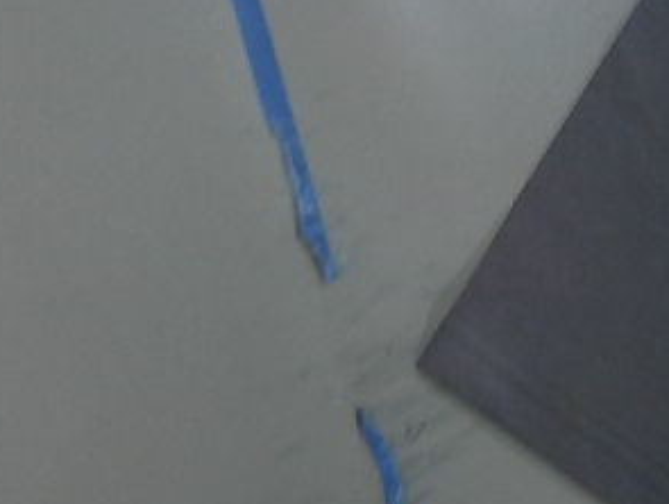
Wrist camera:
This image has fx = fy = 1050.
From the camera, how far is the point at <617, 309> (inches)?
15.0 in.
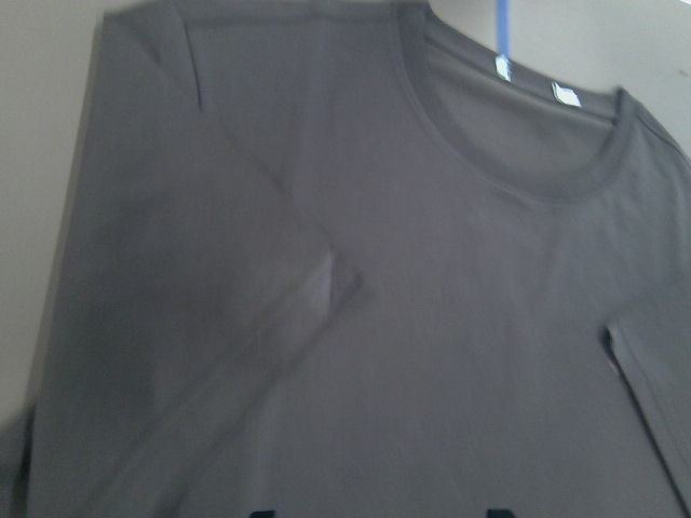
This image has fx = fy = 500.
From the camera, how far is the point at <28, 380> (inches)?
7.7 in.
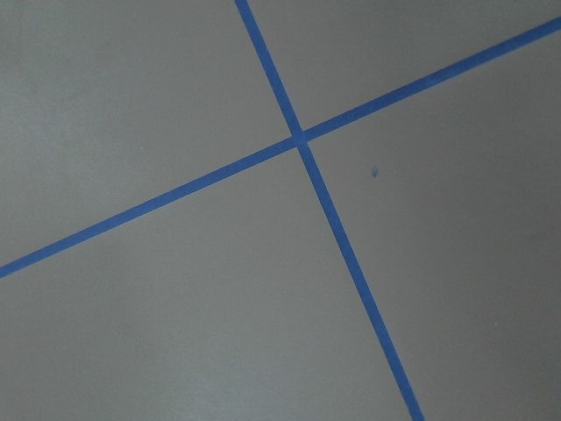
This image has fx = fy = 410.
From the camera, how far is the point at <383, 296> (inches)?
14.1 in.
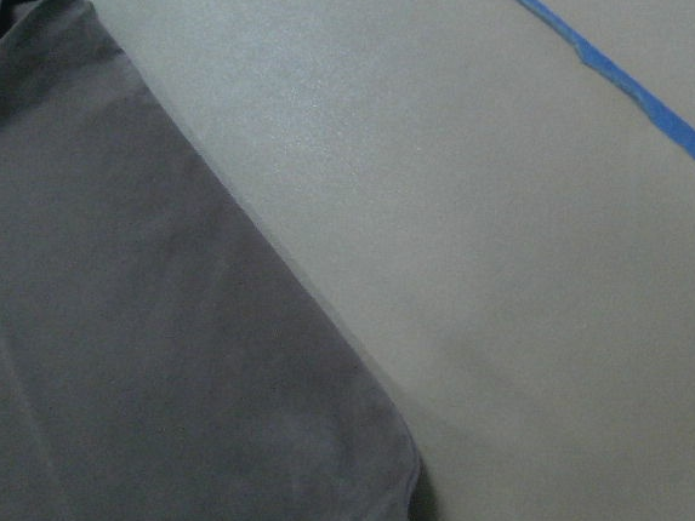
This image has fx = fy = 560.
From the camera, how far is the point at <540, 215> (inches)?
9.2 in.
